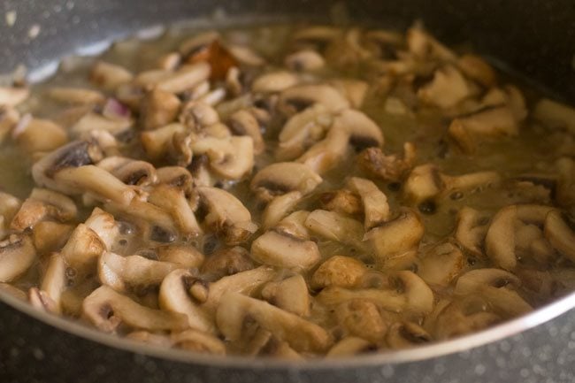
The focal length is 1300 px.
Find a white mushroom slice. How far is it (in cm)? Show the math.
Position in the image: (387, 298)
Opposite edges: (316, 297), (433, 294)
Span in pixels = sqrt((433 - 316)^2 + (297 - 294)^2) = 117 px
Physical span: about 4.0 cm
Depth = focal length * physical span / span in pixels = 1300 * 4.0 / 117 = 44.4 cm
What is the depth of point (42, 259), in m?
0.47
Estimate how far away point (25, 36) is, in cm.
57.9
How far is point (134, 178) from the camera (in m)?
0.49
